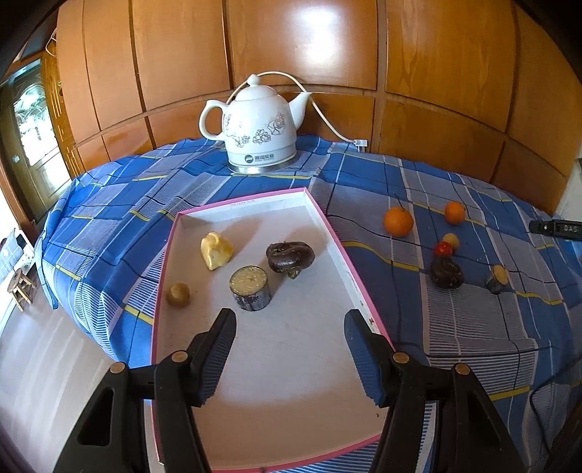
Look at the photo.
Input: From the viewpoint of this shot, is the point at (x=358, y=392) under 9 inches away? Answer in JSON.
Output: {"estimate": true}
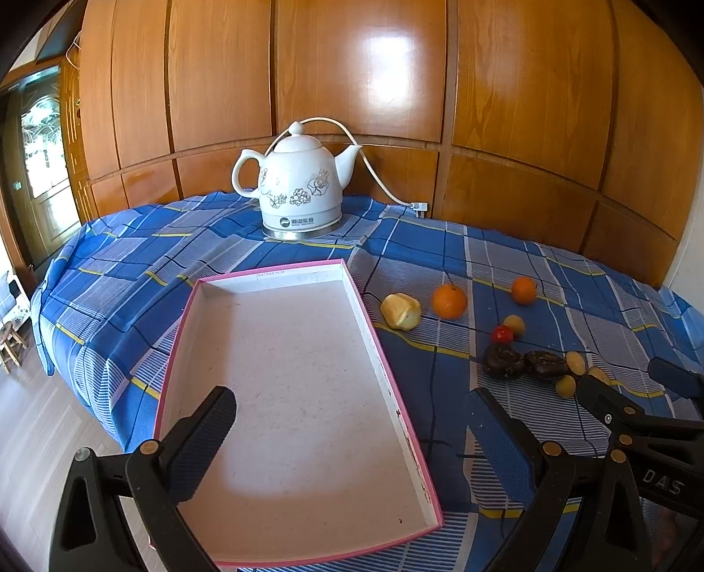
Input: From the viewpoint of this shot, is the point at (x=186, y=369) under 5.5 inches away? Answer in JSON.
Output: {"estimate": false}
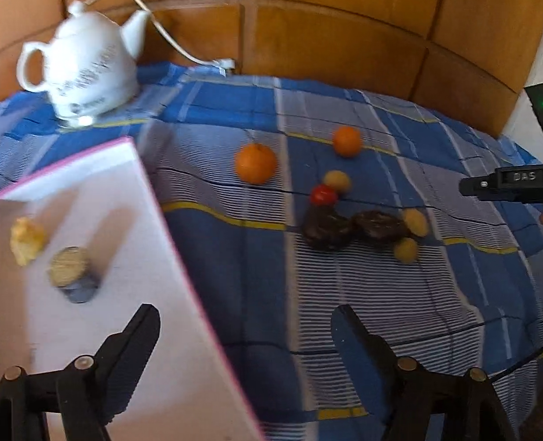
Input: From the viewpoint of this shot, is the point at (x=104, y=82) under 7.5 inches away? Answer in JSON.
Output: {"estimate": false}
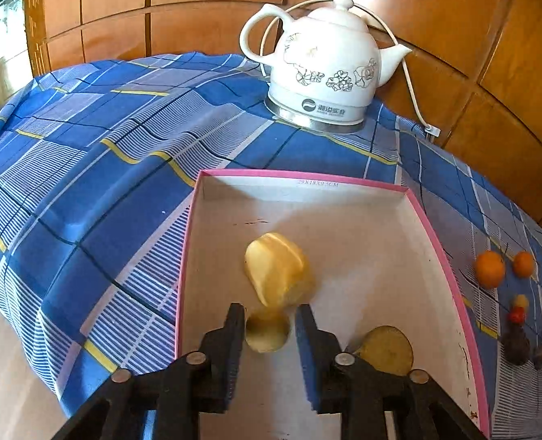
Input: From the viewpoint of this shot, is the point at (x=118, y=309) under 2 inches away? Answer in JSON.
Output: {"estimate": false}
